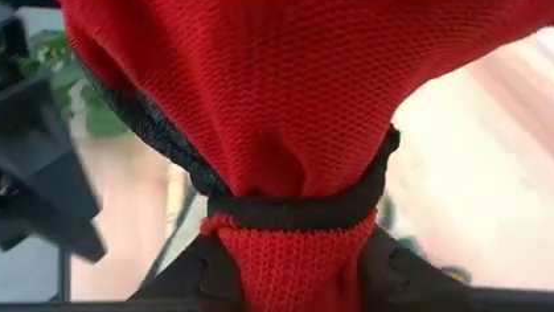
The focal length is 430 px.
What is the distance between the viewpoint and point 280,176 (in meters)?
0.066

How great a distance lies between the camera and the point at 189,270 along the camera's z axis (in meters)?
0.066

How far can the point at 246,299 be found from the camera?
0.222 feet

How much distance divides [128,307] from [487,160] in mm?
330

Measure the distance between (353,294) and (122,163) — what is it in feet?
1.604

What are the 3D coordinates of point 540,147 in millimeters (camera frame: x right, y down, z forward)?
(180, -6, 311)

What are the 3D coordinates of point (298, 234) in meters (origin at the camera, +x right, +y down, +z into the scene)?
(0.003, 0.012, 0.066)

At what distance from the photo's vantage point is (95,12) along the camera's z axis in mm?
57

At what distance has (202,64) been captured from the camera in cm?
5.8

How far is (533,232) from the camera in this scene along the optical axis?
0.946ft

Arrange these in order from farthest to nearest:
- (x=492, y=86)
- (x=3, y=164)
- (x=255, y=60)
(x=492, y=86) → (x=3, y=164) → (x=255, y=60)

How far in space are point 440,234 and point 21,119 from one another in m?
0.276

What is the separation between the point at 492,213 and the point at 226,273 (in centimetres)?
28.3

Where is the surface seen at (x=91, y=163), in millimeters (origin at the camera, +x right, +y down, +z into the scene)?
(-245, 10, 547)

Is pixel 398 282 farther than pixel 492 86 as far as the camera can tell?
No

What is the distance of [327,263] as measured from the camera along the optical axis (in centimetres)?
6.8

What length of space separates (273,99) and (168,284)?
3.1 cm

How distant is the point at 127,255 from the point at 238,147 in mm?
418

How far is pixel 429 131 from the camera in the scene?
353mm

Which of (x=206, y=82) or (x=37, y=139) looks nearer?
(x=206, y=82)

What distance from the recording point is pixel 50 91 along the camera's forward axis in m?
0.221

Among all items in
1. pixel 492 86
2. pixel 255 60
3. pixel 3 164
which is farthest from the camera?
pixel 492 86

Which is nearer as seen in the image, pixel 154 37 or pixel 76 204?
pixel 154 37
